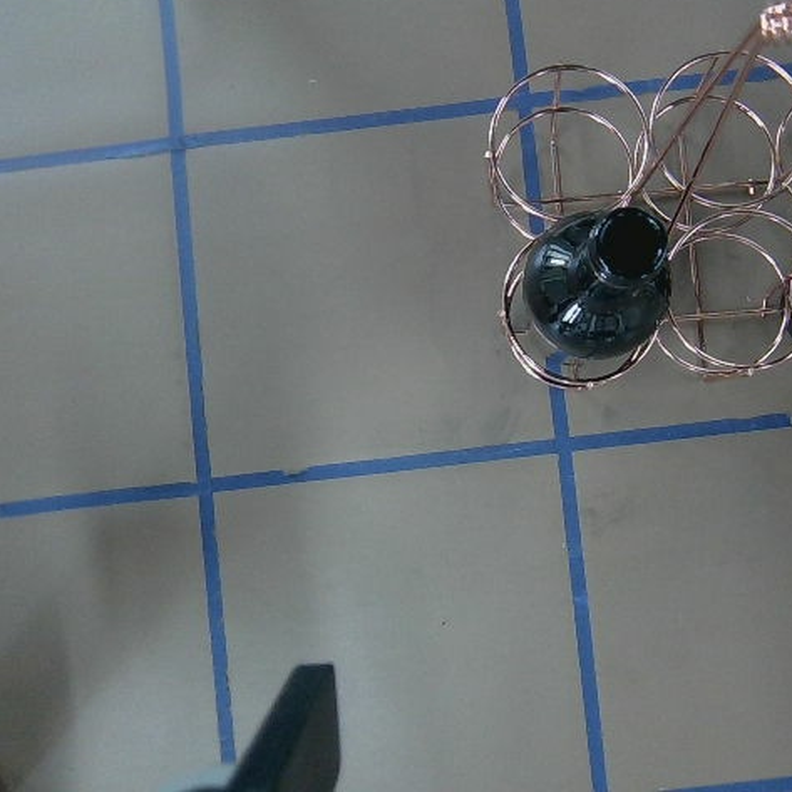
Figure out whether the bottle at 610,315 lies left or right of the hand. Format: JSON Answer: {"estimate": "right"}
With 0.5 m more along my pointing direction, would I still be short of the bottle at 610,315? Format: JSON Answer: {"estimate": false}
